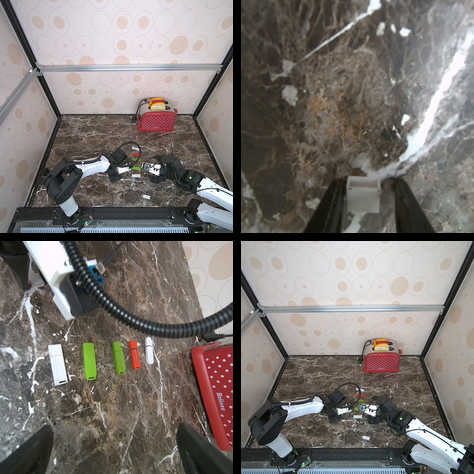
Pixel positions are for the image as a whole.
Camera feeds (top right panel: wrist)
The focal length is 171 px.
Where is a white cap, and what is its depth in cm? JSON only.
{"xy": [363, 195], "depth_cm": 9.6}
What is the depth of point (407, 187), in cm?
8.6
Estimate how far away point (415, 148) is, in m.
0.09
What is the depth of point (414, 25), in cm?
7.4
